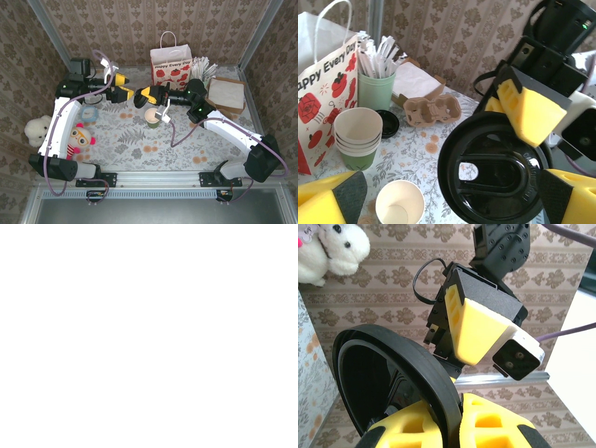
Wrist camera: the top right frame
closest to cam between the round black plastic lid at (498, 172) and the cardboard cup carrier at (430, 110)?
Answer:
The round black plastic lid.
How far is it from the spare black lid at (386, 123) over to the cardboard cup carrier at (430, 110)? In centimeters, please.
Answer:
~14.9 cm
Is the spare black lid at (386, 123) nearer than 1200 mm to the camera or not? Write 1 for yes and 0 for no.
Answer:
1
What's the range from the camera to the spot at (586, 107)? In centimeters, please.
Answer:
Roughly 17.0 cm from the viewpoint.
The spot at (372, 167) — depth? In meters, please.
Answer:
Roughly 0.464 m.
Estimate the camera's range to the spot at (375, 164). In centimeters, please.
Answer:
The depth is 47.3 cm.
